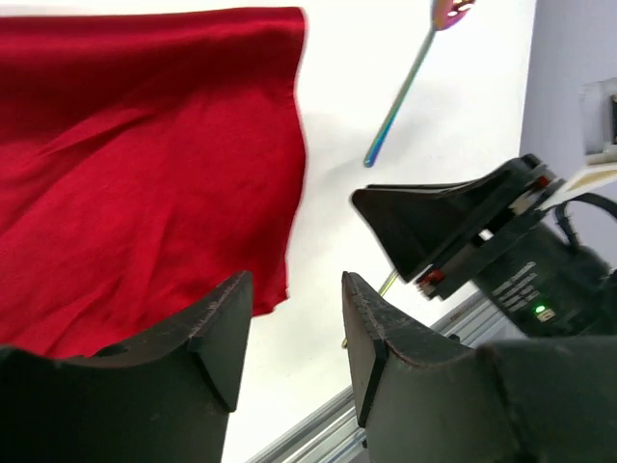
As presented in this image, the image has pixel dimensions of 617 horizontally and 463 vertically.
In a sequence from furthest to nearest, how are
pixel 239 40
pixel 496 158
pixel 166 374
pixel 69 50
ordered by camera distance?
pixel 496 158
pixel 239 40
pixel 69 50
pixel 166 374

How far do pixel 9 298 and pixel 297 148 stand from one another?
0.727 feet

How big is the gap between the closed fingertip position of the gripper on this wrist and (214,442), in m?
0.07

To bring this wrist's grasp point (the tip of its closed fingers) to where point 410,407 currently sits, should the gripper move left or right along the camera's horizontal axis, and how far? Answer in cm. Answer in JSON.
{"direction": "right", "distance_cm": 2.1}

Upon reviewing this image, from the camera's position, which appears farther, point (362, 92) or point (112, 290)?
point (362, 92)

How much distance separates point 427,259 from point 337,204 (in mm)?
142

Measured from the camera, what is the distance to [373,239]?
16.25 inches

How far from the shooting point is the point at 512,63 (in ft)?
1.57

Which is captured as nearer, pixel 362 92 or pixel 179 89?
pixel 179 89

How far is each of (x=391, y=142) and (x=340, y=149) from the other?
6.8cm

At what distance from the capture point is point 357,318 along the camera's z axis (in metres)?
0.11

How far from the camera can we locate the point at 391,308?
4.05 inches

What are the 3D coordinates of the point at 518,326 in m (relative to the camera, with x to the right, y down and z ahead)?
(0.123, 0.053, 0.222)

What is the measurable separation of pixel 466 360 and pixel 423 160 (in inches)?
16.27

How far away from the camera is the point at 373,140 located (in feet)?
1.21

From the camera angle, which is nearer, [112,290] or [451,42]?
[112,290]

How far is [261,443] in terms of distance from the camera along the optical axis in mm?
397

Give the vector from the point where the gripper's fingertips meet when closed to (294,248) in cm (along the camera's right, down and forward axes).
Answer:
(-1.0, -0.6, 19.9)

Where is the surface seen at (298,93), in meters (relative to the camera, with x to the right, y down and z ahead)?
(-0.010, -0.116, 0.304)

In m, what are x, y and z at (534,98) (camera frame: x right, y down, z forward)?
(0.332, -0.205, 0.555)

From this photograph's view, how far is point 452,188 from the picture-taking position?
0.23m

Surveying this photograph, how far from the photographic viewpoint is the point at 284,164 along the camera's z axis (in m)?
0.31

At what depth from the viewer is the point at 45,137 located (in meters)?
0.21

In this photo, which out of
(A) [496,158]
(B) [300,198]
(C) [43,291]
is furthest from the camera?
(A) [496,158]

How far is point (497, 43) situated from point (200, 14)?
37.3 centimetres

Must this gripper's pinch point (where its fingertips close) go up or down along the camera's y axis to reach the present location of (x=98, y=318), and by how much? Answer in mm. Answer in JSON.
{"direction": "down", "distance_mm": 40}

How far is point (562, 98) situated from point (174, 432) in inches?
25.19
